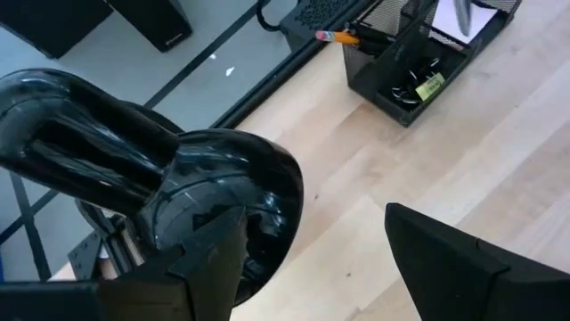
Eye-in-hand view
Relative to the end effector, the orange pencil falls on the right.
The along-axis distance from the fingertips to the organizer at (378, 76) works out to 27.9 centimetres.
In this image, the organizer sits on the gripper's right.
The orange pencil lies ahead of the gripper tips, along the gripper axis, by 23.4 centimetres.
